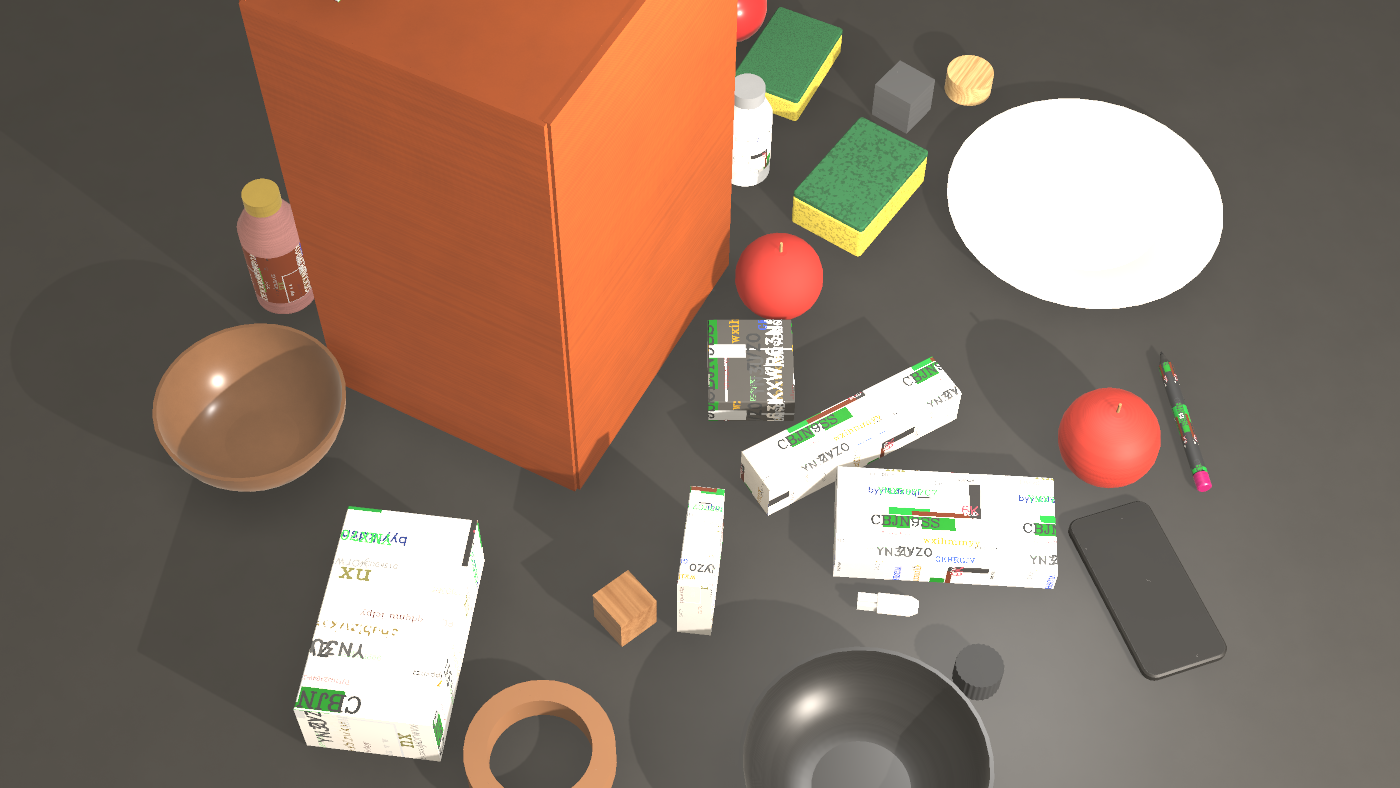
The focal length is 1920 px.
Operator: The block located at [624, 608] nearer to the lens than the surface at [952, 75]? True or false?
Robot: True.
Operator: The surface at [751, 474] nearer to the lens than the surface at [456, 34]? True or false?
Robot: False.
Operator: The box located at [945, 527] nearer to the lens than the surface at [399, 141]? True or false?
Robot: False.
